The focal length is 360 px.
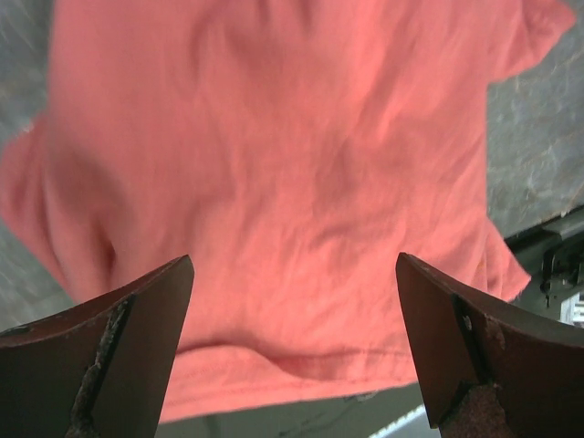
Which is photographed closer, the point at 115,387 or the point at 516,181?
the point at 115,387

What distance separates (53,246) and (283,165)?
13.1 cm

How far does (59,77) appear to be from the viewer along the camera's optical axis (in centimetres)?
16.4

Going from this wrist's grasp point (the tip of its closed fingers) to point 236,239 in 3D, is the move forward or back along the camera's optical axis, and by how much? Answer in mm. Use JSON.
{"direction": "forward", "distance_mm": 72}

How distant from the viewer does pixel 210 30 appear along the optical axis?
18.5 centimetres

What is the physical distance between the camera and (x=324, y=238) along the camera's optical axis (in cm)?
24.8

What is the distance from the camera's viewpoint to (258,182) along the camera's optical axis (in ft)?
0.72

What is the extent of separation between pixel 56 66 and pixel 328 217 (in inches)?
6.73

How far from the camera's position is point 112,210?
7.36 inches

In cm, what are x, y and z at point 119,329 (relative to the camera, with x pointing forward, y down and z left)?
(9.0, 2.8, 4.5)

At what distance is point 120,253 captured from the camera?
194 mm

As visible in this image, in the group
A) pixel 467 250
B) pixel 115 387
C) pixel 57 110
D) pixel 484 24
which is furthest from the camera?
pixel 467 250

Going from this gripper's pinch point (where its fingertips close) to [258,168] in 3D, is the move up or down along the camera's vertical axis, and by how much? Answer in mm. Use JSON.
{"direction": "up", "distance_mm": 50}

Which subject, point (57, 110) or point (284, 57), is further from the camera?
point (284, 57)

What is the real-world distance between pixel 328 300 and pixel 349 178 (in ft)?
0.30

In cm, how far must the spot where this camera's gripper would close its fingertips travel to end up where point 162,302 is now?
5.4

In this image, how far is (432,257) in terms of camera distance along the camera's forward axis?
0.27 m

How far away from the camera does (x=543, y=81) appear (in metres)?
0.30

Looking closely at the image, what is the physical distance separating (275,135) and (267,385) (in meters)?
0.17

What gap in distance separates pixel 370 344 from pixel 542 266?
0.732ft

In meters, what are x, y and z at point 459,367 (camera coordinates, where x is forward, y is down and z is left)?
(0.092, 0.038, -0.042)

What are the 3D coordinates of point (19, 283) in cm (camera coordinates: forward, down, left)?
(17.8, 3.1, 13.9)

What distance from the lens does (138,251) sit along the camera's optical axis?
0.649ft

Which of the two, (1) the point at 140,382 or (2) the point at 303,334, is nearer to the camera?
(1) the point at 140,382

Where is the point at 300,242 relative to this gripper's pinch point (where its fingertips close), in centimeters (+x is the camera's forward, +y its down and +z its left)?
(9.2, -0.4, -0.4)

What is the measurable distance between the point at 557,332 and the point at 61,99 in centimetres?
20.5

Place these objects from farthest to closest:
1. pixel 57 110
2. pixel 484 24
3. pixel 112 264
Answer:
pixel 484 24 → pixel 112 264 → pixel 57 110
